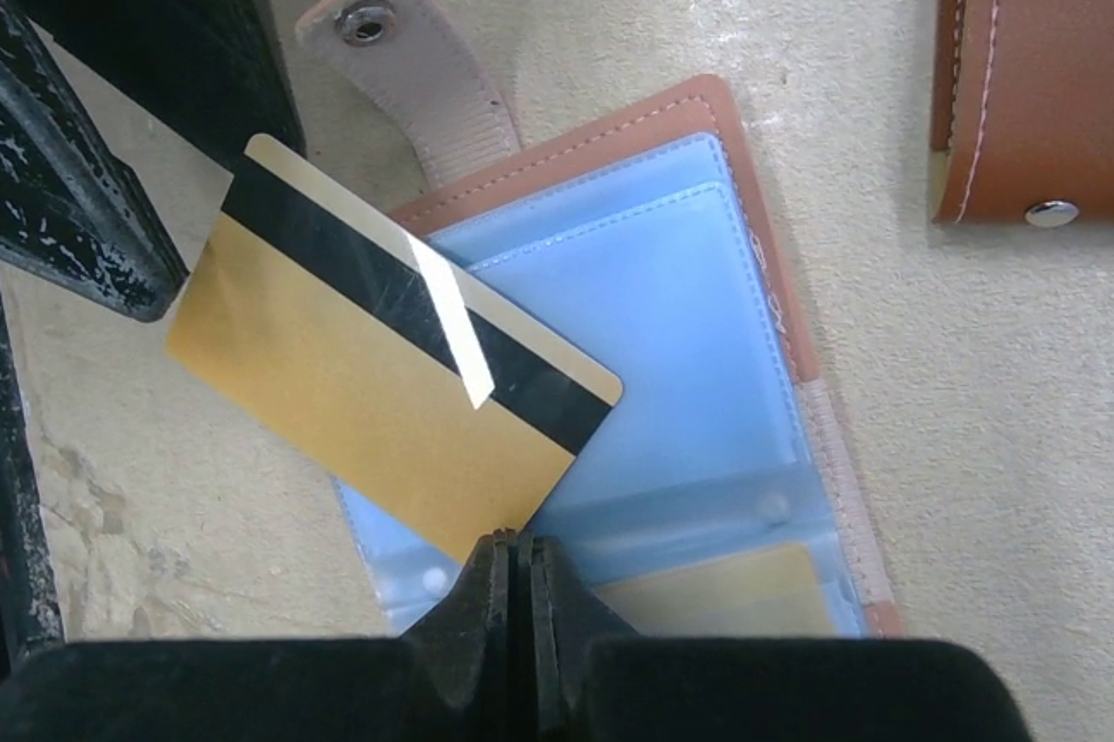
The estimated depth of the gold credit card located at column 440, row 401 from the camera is 6 in.
